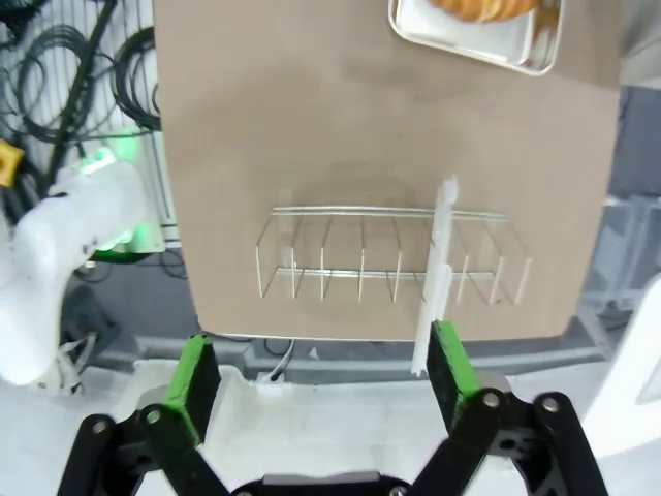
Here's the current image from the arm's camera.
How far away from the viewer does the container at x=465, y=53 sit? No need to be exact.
Approx. 36 centimetres
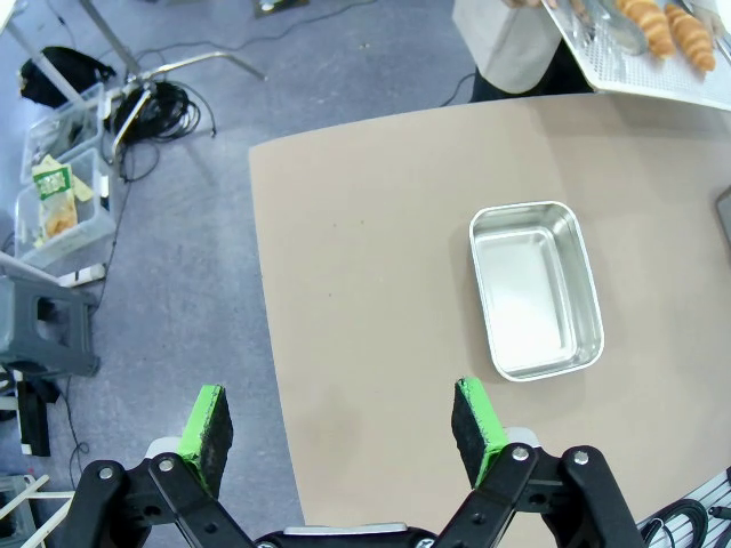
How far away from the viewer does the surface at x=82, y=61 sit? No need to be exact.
Approx. 160 centimetres
